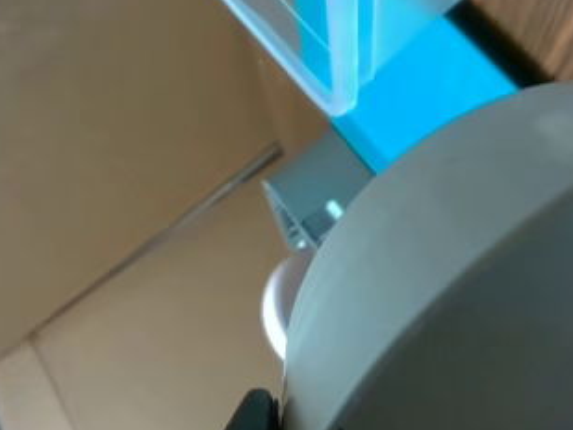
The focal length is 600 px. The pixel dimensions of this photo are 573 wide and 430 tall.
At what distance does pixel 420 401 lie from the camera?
0.126 meters

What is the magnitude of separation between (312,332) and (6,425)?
51.55 inches

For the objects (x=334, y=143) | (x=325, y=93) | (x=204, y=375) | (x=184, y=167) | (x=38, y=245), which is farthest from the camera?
(x=204, y=375)

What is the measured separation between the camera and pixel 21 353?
1.213 metres

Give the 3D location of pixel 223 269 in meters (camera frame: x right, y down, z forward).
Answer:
(-0.129, 0.111, 1.234)

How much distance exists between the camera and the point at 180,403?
1.194 metres

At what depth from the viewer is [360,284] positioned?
0.270 feet

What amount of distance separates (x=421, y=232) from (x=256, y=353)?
1.165 meters

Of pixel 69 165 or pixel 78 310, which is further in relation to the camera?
pixel 78 310

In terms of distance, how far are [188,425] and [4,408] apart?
0.372 meters

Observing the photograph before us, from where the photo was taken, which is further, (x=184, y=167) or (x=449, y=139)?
(x=184, y=167)

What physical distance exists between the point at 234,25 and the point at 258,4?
1.922 ft

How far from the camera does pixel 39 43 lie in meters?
0.603

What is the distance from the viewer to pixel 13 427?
1.199 meters

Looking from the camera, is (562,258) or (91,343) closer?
(562,258)

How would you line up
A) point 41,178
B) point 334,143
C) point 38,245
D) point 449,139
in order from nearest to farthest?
point 449,139, point 334,143, point 41,178, point 38,245

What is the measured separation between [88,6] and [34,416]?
90.7 cm

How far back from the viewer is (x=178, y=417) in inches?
46.86

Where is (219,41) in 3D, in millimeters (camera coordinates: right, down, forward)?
(-89, -232, 798)

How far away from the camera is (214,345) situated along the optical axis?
3.969ft

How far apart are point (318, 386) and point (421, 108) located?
0.374m

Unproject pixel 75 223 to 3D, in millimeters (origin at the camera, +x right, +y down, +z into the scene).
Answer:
(-336, 13, 954)

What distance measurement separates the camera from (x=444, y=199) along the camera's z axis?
7.9 centimetres
